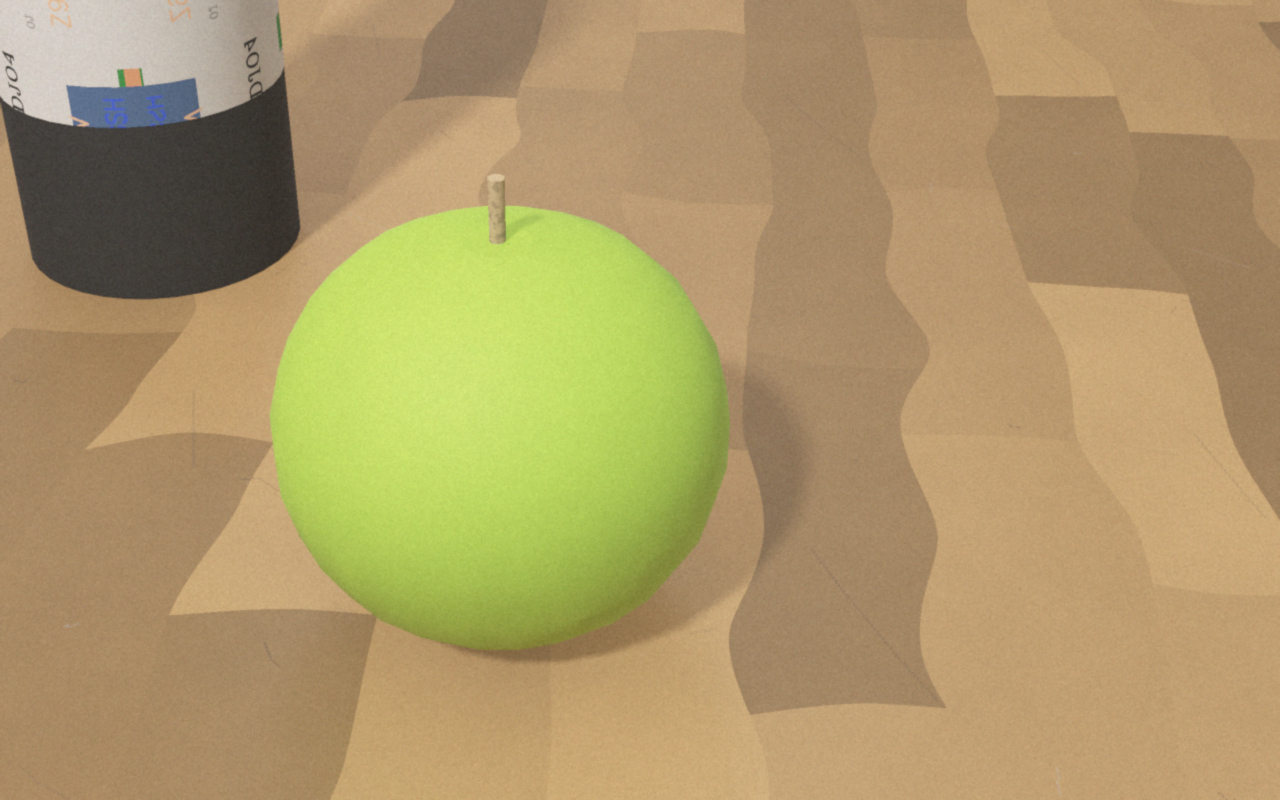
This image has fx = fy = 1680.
Operator: Point 288,35 or point 159,226: which one is nearer the camera?
Robot: Point 159,226.
Operator: I'm wondering how far point 159,226 is from point 64,58.
Robot: 4 cm.
Operator: Is it more than 80 cm from the camera to point 1210,89? Answer yes or no.
Robot: No.
Operator: depth from camera for point 557,350
Robot: 23 cm.
Operator: Please tell me the depth of point 218,24 as seen from the camera.
Robot: 34 cm.
Operator: Now find how far point 557,350 is from point 32,79.
Robot: 16 cm.
Operator: Could you work out the distance between point 1210,89 and point 218,24?
Robot: 28 cm.
Operator: What distance is point 64,58 from the camera at?
Robot: 33 cm.
